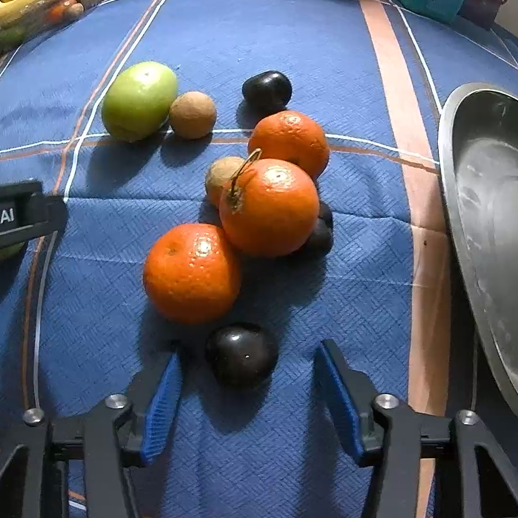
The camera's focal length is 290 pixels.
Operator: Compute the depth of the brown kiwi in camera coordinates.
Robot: It's roughly 5.0in from the lens.
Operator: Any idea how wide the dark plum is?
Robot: Somewhere near 1.1in.
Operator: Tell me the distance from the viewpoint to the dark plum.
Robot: 4.1in from the camera.
